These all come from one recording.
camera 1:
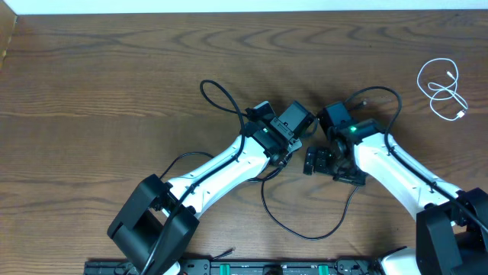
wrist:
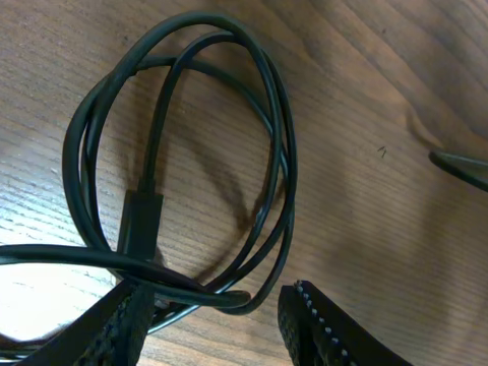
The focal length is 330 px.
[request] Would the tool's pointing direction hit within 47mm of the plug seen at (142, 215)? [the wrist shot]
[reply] Yes.
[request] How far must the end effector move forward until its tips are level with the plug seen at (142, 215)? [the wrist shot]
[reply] 56mm.
